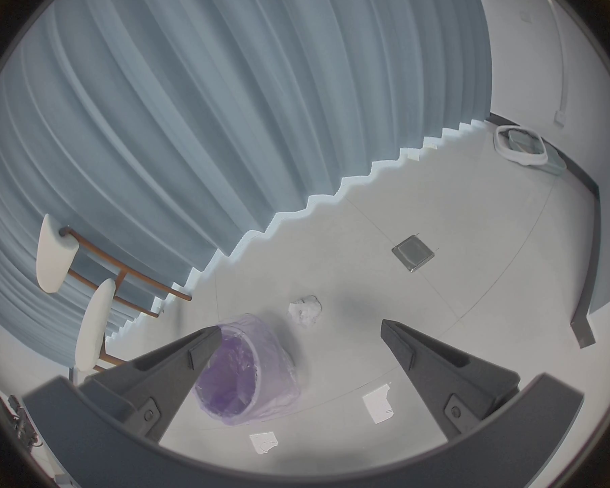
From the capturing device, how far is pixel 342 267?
646 mm

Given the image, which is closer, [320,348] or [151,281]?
[320,348]

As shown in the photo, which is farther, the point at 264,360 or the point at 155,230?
the point at 155,230

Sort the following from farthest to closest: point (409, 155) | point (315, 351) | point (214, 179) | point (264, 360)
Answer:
point (409, 155)
point (214, 179)
point (315, 351)
point (264, 360)

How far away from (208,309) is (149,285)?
1.390ft

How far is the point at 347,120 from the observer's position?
1.992 ft

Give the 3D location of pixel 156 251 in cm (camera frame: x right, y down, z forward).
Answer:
(-74.1, 3.8, 71.1)

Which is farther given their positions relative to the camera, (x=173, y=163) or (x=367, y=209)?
(x=367, y=209)

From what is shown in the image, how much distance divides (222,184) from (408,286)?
30.66 inches

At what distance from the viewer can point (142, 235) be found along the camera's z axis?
641 mm

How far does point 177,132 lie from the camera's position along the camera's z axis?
0.447m

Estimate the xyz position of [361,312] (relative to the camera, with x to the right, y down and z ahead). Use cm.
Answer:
(18.2, 22.0, 53.0)

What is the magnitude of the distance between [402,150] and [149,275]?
4.996ft

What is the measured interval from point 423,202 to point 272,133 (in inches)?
26.39

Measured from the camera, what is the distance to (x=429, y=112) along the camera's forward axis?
0.643 m

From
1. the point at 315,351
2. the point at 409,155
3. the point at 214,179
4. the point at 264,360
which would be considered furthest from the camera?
the point at 409,155

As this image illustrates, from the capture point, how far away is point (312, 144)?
623 mm

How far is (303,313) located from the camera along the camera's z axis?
1.777ft

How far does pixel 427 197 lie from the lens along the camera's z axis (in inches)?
26.04

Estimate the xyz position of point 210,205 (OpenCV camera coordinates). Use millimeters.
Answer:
(-414, -168, 702)

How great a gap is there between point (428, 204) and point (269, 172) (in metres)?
0.691

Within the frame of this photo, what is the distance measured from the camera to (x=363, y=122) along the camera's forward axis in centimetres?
61.9

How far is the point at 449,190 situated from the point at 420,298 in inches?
21.02
